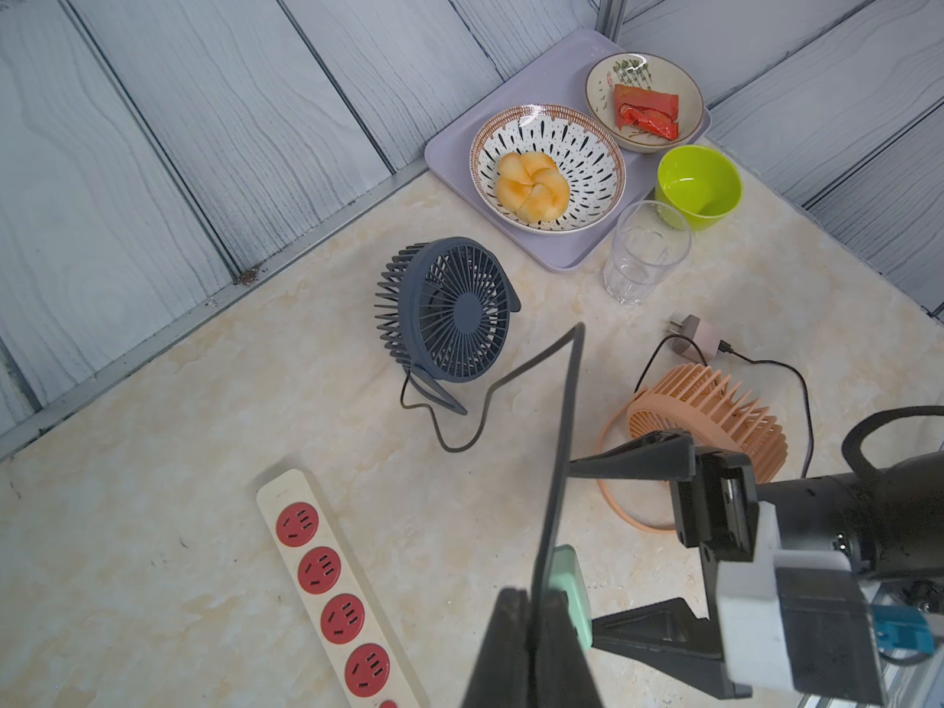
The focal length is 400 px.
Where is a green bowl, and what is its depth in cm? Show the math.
Position in the image: (697, 183)
Edges: (664, 155), (732, 211)
Span in the image = √((732 − 664)² + (211 − 155)²) = 88 px
Actual span ≈ 11.3 cm
Distance from the camera = focal length × actual span ÷ span in the image = 400 × 11.3 ÷ 88 = 51.4 cm
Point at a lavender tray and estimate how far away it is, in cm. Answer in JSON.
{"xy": [556, 66], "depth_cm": 60.7}
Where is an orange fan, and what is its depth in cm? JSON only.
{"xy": [709, 410], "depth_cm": 32.0}
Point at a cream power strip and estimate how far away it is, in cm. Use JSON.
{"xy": [330, 589], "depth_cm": 35.2}
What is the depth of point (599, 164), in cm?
53.2
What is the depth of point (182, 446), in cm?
40.4
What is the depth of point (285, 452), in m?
0.41
